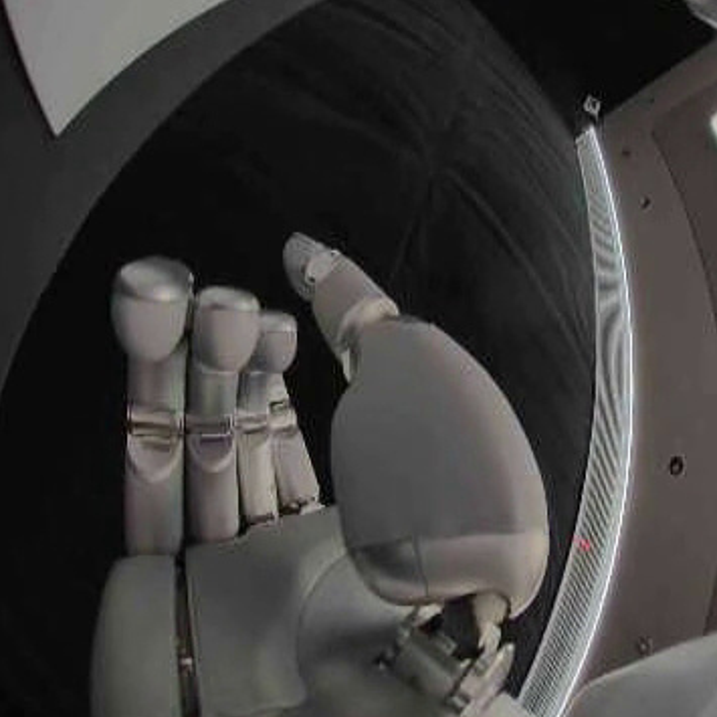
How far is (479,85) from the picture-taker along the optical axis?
1082 millimetres

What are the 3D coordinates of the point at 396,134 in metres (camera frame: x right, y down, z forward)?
(0.142, -0.593, 0.786)

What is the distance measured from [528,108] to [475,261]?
1.337 meters

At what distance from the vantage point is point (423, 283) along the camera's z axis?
0.809 metres

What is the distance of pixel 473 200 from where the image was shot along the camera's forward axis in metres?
0.962

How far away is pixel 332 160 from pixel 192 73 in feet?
1.822

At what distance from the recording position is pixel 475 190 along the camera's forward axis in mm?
972

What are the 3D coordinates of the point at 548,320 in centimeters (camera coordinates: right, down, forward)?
(96.7, -14.9, 120.2)

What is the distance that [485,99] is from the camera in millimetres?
1089

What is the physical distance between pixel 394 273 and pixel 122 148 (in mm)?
684

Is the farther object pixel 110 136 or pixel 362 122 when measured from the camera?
pixel 362 122

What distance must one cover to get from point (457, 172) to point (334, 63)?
1.802 feet

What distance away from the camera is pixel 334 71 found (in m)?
0.683

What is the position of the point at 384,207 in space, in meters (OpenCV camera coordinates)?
(0.083, -0.353, 0.748)

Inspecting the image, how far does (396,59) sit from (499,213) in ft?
2.175

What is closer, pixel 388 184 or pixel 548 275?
pixel 388 184

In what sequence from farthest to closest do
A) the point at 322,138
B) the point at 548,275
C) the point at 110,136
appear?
1. the point at 548,275
2. the point at 322,138
3. the point at 110,136

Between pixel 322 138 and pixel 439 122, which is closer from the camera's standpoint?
pixel 322 138

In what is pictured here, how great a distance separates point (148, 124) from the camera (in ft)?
0.486

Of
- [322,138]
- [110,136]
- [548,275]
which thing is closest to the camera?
[110,136]

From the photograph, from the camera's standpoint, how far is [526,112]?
4.328 ft

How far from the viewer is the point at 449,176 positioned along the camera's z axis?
0.901 meters

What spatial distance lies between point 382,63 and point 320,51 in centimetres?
25.7
